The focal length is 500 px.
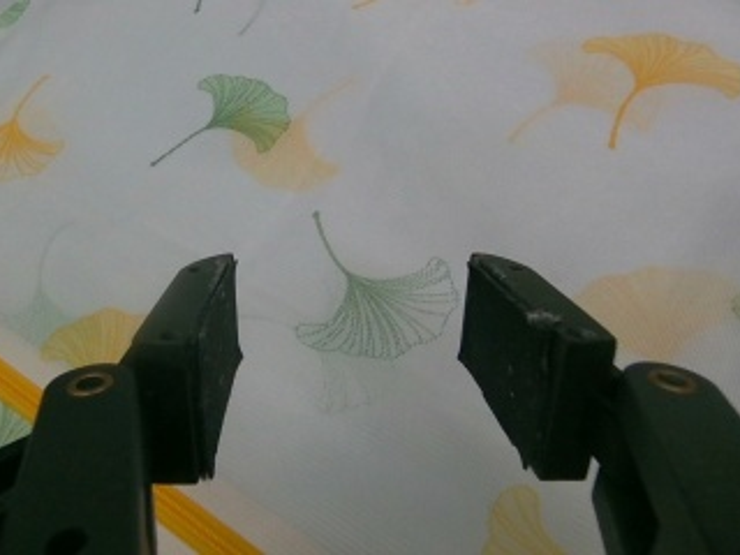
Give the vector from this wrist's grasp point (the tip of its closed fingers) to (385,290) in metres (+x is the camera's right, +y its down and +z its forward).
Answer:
(0.006, -0.002, 0.056)

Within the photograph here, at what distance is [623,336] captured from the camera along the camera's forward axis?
0.156m

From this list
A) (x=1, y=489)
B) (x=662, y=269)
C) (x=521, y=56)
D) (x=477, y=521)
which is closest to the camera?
(x=1, y=489)

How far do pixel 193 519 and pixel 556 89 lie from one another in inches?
7.80

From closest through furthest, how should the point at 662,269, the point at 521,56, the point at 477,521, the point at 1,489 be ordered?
the point at 1,489, the point at 477,521, the point at 662,269, the point at 521,56

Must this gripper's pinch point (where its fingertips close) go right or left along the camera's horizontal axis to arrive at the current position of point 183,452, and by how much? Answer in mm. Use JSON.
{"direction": "left", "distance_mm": 26}

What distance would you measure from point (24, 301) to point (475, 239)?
167mm

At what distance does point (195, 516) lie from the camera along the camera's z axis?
140 millimetres

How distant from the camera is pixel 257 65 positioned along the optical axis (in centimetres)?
22.5

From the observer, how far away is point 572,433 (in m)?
0.076

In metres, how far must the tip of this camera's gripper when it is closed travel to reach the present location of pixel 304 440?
0.058

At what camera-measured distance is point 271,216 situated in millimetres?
186

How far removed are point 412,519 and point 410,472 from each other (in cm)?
1.2

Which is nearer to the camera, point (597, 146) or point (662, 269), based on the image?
point (662, 269)

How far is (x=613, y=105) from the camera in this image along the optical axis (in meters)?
0.196

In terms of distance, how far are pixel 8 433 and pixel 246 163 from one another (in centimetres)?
12.8

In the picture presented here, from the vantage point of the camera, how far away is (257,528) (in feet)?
0.454

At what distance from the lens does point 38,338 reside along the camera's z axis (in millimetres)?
170

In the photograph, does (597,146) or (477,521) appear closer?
(477,521)

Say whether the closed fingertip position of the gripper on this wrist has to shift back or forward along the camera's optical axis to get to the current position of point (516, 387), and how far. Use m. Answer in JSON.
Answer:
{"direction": "back", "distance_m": 0.030}

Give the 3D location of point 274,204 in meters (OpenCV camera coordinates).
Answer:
(-0.037, -0.028, 0.188)

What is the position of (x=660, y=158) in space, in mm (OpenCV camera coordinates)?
(100, -41, 183)

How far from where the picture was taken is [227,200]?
191 millimetres

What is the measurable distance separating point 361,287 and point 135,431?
115 millimetres

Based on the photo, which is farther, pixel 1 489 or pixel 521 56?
pixel 521 56

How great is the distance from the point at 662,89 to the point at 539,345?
167 mm

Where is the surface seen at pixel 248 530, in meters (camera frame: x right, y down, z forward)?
(-0.034, 0.071, 0.138)
